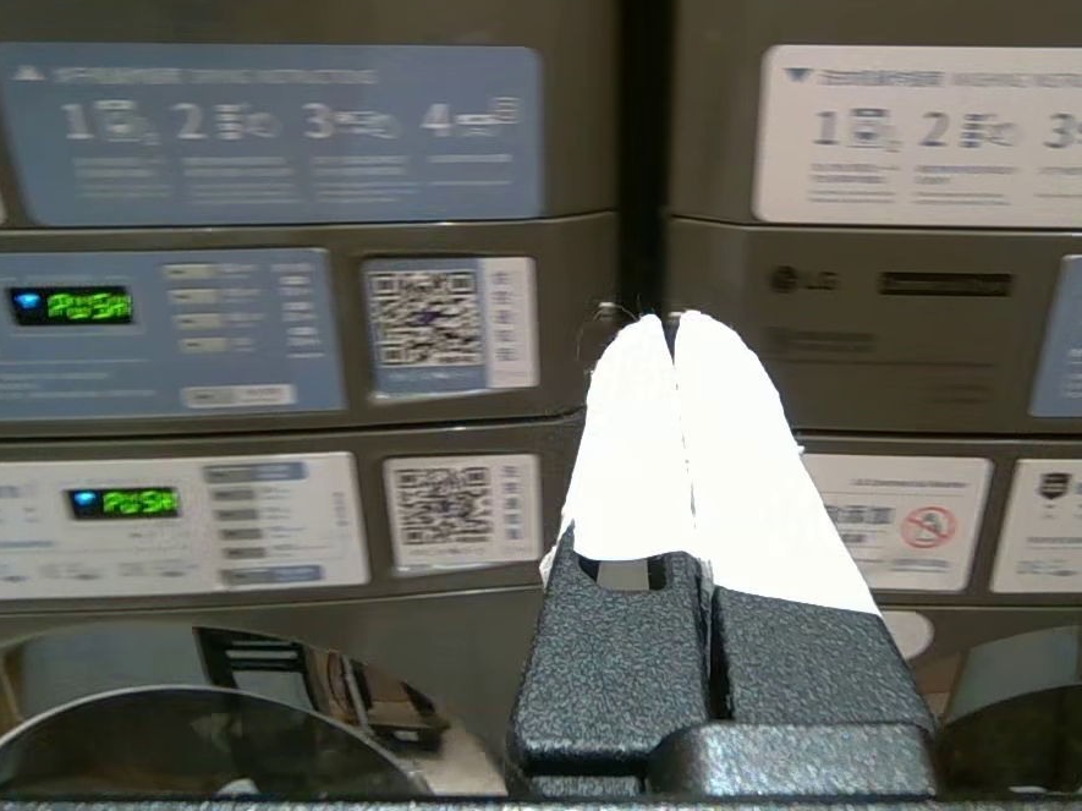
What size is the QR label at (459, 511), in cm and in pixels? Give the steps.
Real size ~ 10.0 cm
Opposite edges: (390, 515), (538, 507)
Apparent size = sqrt((538 - 390)**2 + (515 - 507)**2) = 148 px
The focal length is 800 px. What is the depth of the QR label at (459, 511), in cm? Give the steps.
Distance from the camera = focal length * real size / apparent size = 800 * 10.0 / 148 = 54.1 cm
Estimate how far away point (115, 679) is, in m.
0.582
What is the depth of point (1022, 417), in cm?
50.0
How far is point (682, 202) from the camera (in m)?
0.479
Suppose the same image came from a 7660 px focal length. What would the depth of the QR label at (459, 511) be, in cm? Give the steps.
Distance from the camera = focal length * real size / apparent size = 7660 * 10.0 / 148 = 517.6 cm
